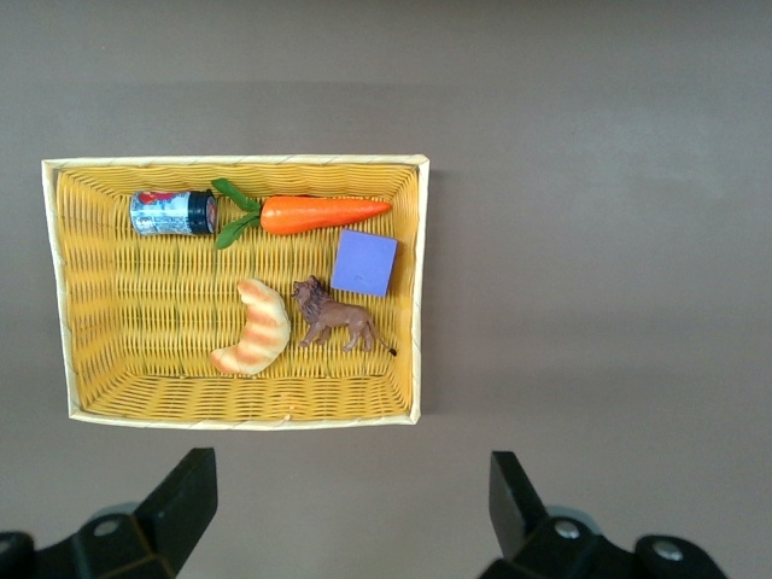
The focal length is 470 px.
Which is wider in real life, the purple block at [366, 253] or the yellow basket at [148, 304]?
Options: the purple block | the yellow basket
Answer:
the yellow basket
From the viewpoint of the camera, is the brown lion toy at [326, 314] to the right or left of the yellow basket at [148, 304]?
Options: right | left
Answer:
right
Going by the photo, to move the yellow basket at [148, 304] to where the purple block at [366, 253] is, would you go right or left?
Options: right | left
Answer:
right
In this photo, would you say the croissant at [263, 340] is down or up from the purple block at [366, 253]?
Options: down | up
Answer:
down
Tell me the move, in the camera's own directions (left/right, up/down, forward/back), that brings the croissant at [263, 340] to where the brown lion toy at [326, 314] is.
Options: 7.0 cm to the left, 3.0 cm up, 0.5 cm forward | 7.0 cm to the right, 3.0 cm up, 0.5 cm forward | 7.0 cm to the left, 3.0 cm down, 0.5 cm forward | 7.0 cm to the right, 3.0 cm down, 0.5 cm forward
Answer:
7.0 cm to the right, 3.0 cm up, 0.5 cm forward
